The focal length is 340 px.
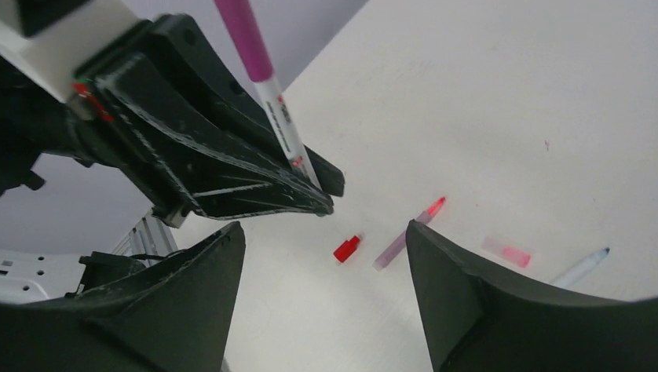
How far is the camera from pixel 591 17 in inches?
15.39

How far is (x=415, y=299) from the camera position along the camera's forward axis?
0.323 m

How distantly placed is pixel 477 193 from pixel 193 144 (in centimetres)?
28.9

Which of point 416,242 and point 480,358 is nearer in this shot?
point 480,358

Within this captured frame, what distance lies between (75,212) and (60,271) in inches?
13.33

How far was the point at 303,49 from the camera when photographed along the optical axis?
0.776 meters

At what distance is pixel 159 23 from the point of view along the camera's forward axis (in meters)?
0.166

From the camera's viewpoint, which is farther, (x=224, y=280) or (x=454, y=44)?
(x=454, y=44)

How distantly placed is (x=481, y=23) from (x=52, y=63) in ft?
1.691

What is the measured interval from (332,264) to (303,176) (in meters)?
0.234

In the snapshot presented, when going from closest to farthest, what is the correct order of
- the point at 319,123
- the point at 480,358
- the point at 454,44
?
the point at 480,358, the point at 454,44, the point at 319,123

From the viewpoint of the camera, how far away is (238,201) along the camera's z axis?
0.202 metres

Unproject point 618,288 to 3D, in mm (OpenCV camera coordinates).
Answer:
(216, 76, 249)

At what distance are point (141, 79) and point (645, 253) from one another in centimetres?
35.0

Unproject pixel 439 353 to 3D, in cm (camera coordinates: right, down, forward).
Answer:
(3.5, 5.3, 10.7)

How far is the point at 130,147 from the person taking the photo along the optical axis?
0.169 meters

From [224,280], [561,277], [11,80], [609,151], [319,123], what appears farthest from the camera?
[319,123]

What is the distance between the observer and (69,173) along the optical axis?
616 mm

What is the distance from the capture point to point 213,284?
0.350 ft

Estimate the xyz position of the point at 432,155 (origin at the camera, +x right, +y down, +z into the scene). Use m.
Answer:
(0.124, -0.036, 0.405)

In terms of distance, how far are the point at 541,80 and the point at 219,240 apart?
0.409 meters

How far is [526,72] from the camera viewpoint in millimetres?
398
